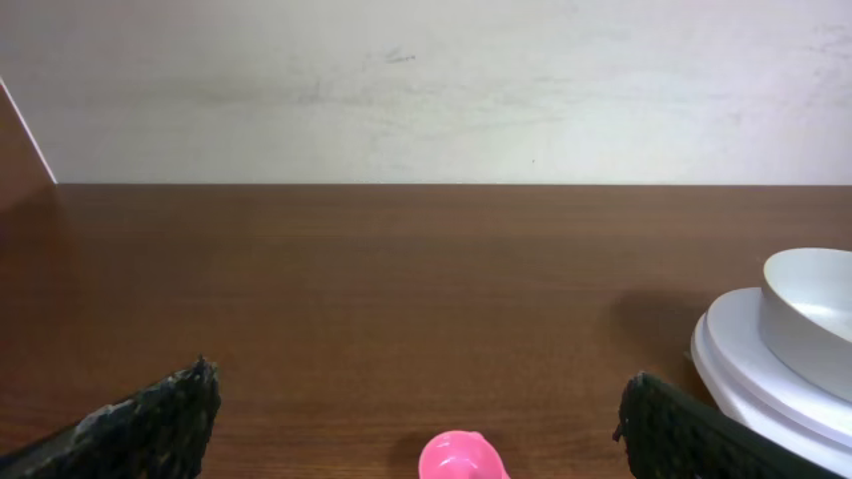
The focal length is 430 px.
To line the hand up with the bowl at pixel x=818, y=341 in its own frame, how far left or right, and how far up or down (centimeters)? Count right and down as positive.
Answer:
22.1, 8.5
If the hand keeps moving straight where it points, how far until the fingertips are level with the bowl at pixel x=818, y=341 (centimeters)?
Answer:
12.1
